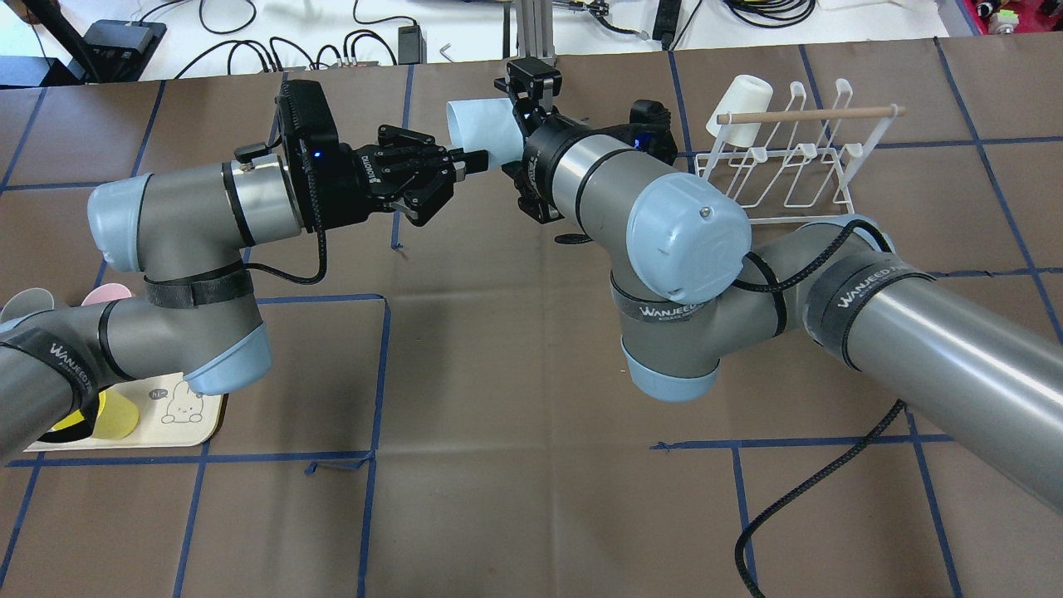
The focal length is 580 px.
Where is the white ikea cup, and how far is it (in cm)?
(747, 94), 81.9 cm
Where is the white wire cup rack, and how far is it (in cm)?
(804, 166), 95.0 cm
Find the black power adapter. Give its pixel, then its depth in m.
(411, 44), 1.209 m
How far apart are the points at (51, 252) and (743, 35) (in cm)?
132.6
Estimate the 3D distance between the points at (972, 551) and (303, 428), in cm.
87.9
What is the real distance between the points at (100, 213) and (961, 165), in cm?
115.1
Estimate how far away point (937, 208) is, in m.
0.91
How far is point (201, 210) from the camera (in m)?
0.47
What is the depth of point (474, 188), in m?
0.97
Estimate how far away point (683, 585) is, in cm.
71.1
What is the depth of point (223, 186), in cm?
47.6
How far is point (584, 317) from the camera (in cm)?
86.3
